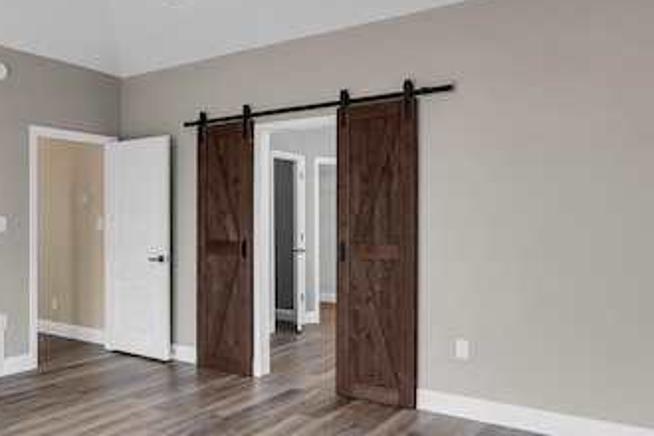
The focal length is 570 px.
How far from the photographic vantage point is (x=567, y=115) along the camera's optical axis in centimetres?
361

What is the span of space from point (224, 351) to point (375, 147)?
2.22 meters

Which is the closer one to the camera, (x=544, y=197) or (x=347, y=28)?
(x=544, y=197)

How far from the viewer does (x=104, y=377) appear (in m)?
4.65

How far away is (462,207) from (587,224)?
2.46 feet

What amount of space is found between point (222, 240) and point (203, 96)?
1337 millimetres

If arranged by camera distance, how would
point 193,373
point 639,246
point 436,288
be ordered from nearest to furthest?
point 639,246 → point 436,288 → point 193,373

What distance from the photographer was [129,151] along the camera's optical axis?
17.5 feet

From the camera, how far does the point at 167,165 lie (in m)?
5.17

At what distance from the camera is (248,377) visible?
15.7 feet

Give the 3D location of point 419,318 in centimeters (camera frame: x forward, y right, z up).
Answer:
(406, 62, -70)

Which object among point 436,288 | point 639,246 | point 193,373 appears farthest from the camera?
point 193,373

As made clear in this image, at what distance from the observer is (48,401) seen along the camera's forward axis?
3.99m

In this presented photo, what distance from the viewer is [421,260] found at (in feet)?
13.3

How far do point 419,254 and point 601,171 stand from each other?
123cm

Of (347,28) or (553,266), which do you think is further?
(347,28)

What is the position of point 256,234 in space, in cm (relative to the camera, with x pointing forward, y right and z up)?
(482, -62, -14)

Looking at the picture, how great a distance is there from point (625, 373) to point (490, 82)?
1929mm

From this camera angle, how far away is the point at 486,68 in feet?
12.7

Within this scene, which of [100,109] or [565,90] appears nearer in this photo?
[565,90]

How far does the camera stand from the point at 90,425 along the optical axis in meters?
3.54

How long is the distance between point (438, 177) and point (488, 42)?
3.03ft

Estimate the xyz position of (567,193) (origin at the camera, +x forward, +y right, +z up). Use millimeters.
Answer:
(3602, 1430, 147)
